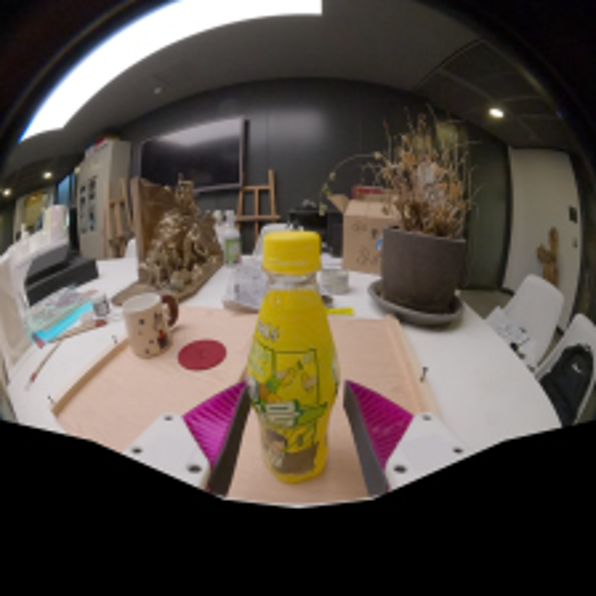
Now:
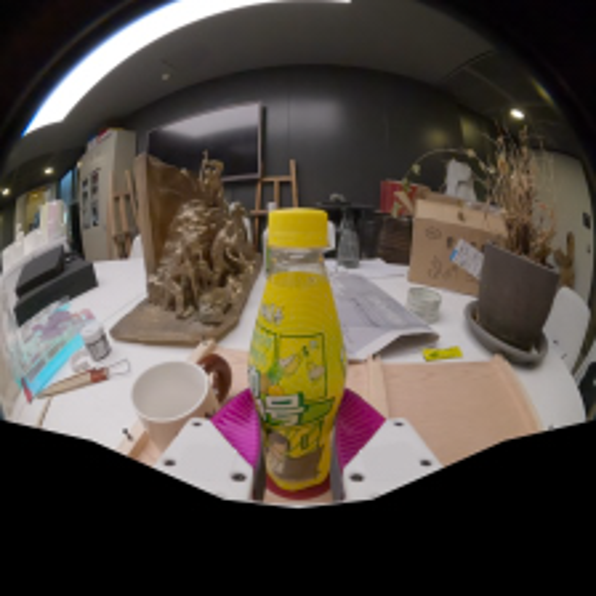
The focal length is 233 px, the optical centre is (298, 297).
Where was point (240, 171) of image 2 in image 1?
[224, 181]
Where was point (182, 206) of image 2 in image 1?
[164, 214]
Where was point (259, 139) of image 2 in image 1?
[240, 151]
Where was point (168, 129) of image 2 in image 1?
[161, 139]
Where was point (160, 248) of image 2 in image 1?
[148, 244]
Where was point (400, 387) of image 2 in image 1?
hidden
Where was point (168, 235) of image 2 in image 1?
[153, 235]
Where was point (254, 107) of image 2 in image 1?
[237, 121]
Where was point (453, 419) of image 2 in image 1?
hidden
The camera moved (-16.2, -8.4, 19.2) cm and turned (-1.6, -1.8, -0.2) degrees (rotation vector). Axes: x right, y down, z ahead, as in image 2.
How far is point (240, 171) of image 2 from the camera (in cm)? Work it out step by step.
Same point in image 1: (224, 181)
Lens distortion: too large to triangulate
Depth by eye ~ 204.4 cm
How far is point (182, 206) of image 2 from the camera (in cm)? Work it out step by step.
Same point in image 1: (164, 214)
Lens distortion: too large to triangulate
Depth by eye ~ 54.2 cm
